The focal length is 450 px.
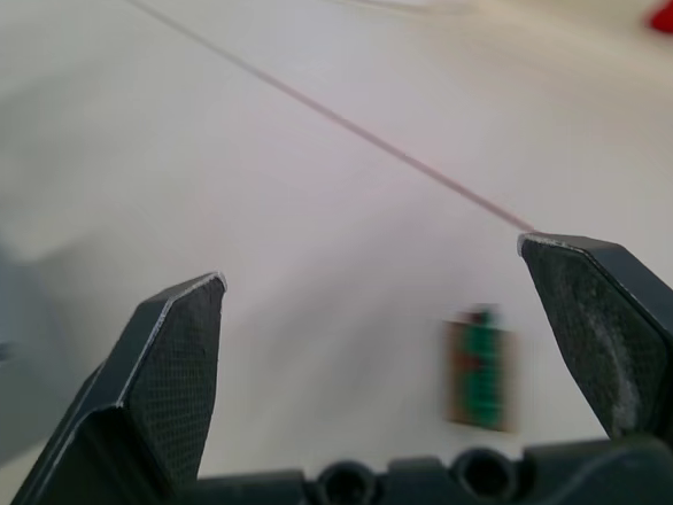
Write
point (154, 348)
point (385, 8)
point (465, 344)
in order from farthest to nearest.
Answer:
1. point (385, 8)
2. point (465, 344)
3. point (154, 348)

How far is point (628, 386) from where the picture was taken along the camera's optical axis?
67mm

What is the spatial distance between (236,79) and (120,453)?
29.3 centimetres

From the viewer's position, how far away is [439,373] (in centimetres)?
18.0

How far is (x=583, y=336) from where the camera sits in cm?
7.9

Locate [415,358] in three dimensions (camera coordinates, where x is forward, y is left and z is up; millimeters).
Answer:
(184, -32, -43)

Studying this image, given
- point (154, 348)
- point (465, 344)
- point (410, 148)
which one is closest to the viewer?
point (154, 348)

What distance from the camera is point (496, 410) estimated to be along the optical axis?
0.556 feet

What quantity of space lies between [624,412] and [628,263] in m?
0.02

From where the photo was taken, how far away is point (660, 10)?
348 millimetres

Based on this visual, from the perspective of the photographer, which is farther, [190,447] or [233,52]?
[233,52]

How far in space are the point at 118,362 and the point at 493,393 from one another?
145 millimetres

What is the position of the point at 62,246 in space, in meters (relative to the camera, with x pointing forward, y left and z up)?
(0.206, 0.127, 0.003)

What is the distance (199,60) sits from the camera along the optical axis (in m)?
0.32

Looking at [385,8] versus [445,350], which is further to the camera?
[385,8]

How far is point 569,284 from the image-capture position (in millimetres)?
83

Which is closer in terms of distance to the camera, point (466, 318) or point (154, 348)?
point (154, 348)

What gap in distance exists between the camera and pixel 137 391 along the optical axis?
63 mm

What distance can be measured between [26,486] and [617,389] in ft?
0.27

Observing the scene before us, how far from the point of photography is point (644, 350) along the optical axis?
0.206 ft

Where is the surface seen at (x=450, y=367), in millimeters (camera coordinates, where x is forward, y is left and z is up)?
(182, -46, -46)

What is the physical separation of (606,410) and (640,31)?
0.42 metres
